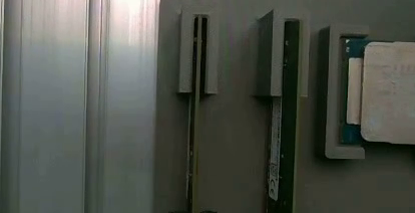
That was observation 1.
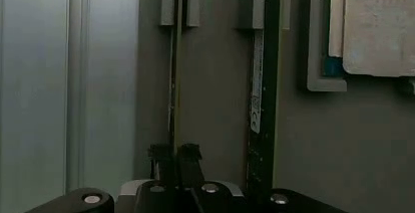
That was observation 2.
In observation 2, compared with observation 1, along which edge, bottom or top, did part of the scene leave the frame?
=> top
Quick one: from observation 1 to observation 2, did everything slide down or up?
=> up
